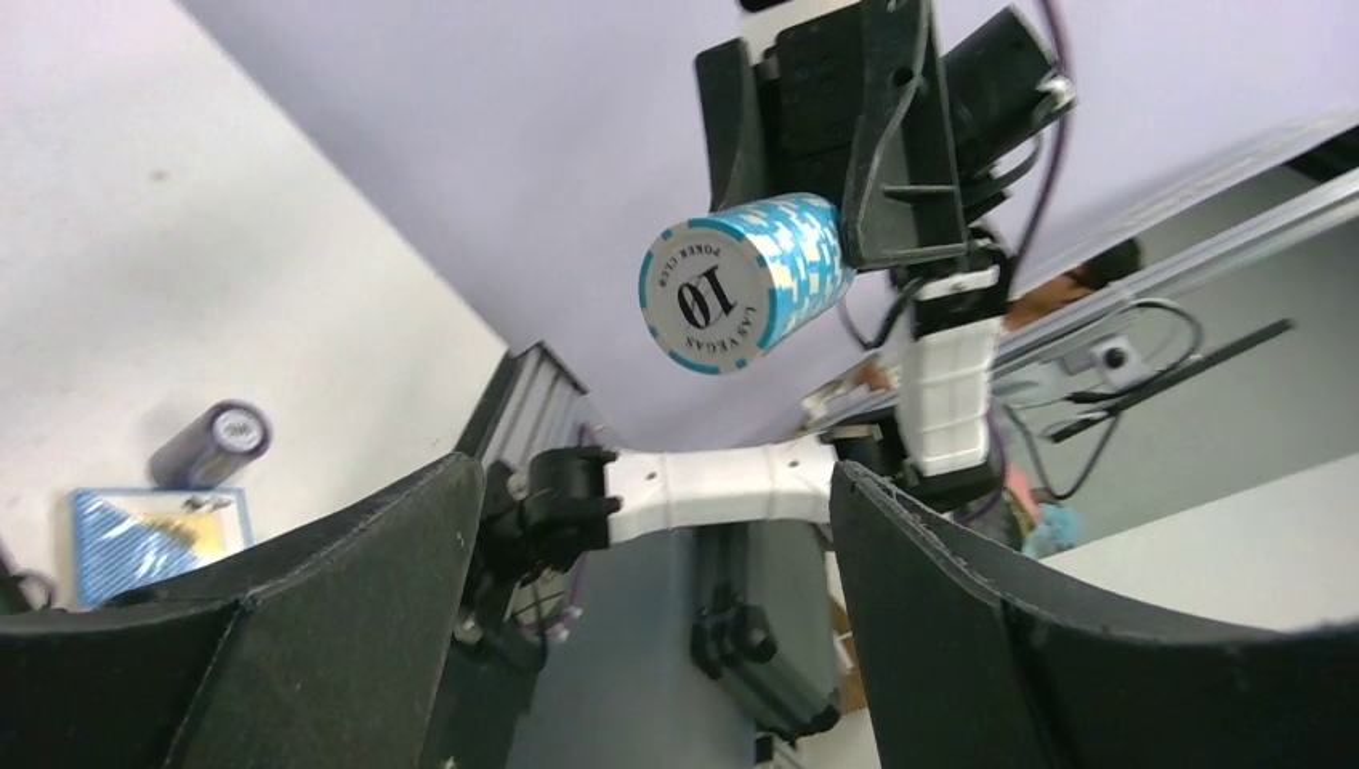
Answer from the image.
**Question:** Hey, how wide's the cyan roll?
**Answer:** 35 millimeters.

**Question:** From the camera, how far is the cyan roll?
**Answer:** 164 millimeters.

